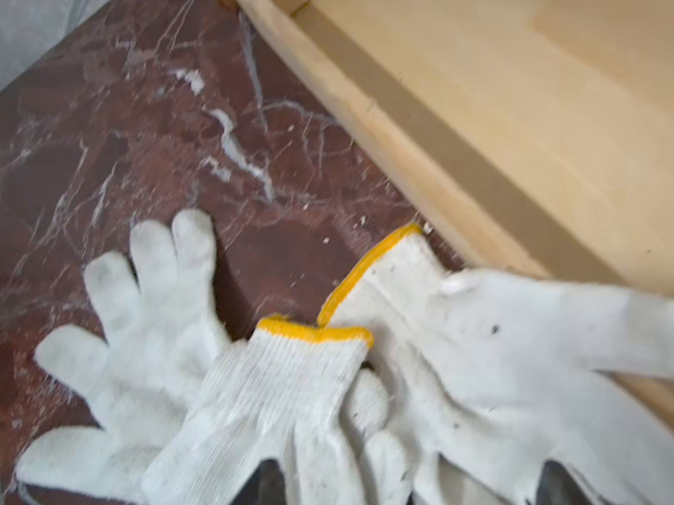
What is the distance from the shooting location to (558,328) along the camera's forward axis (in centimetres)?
17.2

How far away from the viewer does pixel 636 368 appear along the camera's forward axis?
0.516 ft

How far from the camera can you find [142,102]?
45.1 cm

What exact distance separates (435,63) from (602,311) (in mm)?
209

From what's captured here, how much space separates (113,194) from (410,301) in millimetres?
272

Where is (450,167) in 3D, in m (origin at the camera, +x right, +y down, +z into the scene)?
(0.069, -0.048, 0.281)

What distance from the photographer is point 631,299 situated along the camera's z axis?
0.163 meters

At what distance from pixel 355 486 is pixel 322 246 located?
13.1cm

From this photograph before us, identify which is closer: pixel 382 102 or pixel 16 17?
pixel 382 102

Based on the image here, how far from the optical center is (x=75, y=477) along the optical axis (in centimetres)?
31.3

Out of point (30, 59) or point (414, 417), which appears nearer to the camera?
point (414, 417)

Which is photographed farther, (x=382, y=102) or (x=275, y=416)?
(x=382, y=102)

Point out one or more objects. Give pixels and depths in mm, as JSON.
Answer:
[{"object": "marble table", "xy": [147, 81], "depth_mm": 462}]

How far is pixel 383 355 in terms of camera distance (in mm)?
259

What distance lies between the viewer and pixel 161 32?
48.9cm

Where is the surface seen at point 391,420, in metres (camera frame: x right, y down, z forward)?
(0.028, 0.073, 0.239)

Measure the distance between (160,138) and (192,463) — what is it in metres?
0.251

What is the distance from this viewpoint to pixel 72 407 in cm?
34.4
